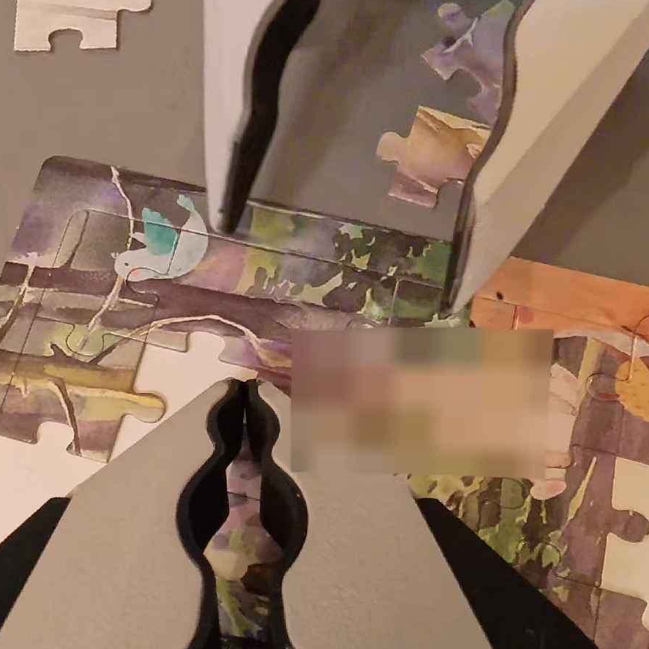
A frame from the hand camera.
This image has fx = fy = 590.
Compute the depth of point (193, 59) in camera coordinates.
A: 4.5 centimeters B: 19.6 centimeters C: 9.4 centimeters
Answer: B
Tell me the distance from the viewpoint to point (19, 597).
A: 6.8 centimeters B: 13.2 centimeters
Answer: A
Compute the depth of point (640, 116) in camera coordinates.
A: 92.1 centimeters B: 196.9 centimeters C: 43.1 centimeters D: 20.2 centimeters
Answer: D
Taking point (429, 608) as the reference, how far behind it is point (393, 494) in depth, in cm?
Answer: 2.3 centimeters
